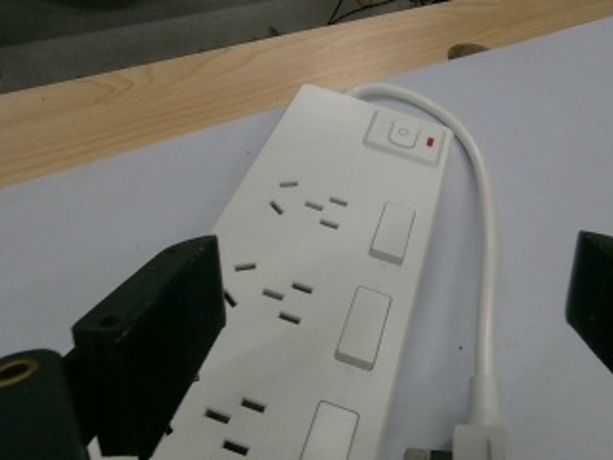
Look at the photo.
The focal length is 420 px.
**Question:** The length of the switch at 357,351 is what?
**Answer:** close to 1.1 inches

**Question:** Please tell me the depth of the switch at 357,351 as seen from the camera.
**Answer:** It's 5.7 inches away.

**Question:** What does the switch at 357,351 measure across?
**Answer:** About 0.5 inches.

